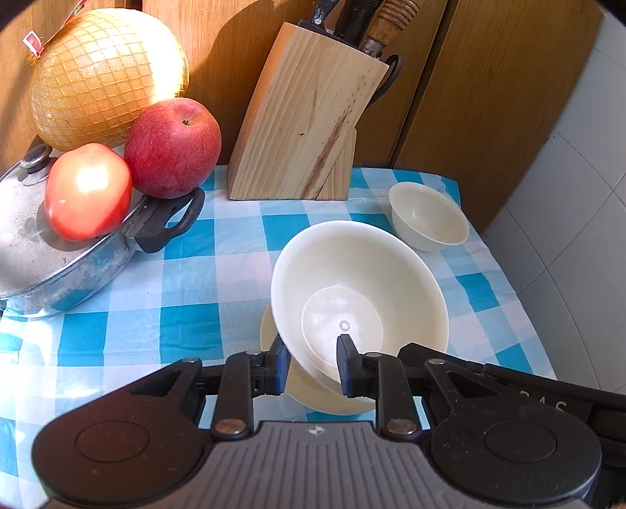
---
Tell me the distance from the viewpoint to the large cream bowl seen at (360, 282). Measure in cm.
roughly 19.1 centimeters
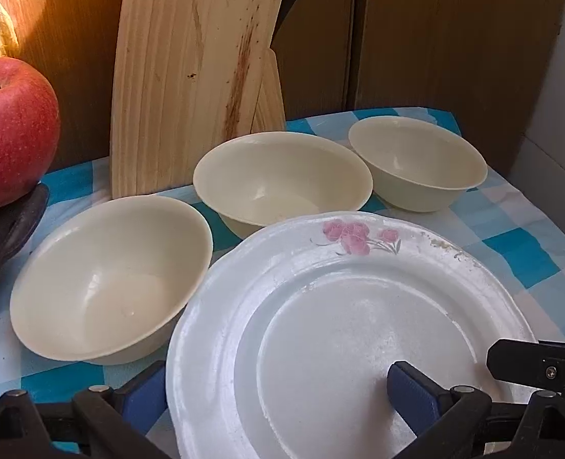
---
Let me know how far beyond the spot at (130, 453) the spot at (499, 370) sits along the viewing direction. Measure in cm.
roughly 7.3 centimeters
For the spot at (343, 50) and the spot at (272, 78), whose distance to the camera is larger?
the spot at (343, 50)
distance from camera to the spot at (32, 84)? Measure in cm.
roughly 15.6 centimeters
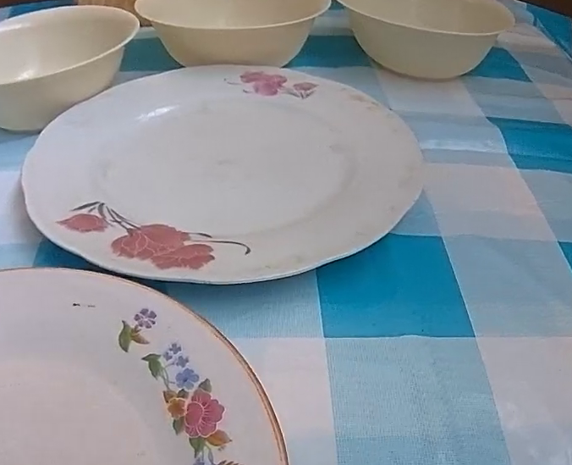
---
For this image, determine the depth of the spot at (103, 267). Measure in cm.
roughly 23.2 centimeters
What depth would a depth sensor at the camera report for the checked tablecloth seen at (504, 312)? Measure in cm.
roughly 22.6 centimeters
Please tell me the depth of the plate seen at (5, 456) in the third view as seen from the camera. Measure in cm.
roughly 15.0 centimeters
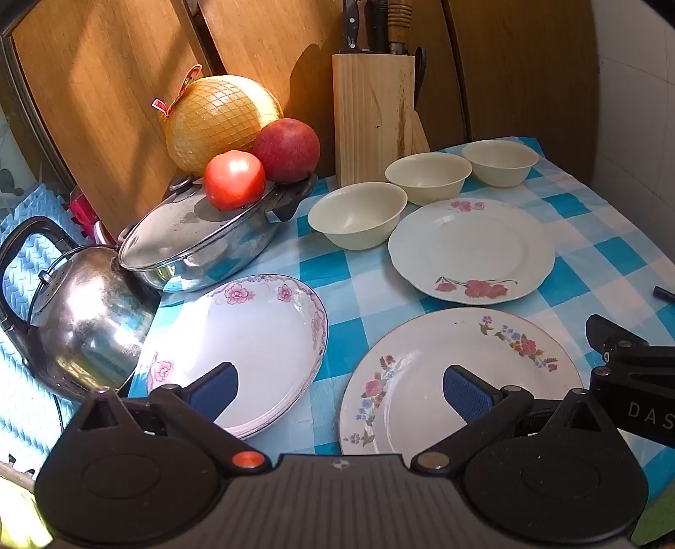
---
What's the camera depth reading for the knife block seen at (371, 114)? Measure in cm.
roughly 38.9 centimeters
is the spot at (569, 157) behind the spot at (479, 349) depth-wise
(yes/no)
yes
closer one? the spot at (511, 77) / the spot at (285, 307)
the spot at (285, 307)
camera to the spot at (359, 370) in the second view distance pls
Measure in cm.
roughly 14.7 centimeters
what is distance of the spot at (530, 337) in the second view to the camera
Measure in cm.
roughly 14.7 centimeters
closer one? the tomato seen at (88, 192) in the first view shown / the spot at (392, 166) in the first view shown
the tomato seen at (88, 192) in the first view shown
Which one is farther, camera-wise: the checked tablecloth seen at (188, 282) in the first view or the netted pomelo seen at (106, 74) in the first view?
the checked tablecloth
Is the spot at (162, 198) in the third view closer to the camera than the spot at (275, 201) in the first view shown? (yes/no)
yes
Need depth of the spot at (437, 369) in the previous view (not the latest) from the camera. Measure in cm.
roughly 20.4 centimeters
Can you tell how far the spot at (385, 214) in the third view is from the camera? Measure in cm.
roughly 24.2 centimeters
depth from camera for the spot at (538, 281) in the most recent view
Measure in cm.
roughly 23.7 centimeters
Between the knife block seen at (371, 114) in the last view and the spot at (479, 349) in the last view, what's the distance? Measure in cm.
roughly 34.3 centimeters
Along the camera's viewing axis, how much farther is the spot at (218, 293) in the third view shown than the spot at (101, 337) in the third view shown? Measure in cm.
roughly 5.2 centimeters
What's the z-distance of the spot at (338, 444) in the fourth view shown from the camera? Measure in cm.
roughly 20.4 centimeters
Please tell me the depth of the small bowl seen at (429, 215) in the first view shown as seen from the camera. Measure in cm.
roughly 37.2 centimeters
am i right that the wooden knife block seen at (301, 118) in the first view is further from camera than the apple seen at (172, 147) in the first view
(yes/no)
yes
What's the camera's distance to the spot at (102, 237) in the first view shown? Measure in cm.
roughly 17.0 centimeters
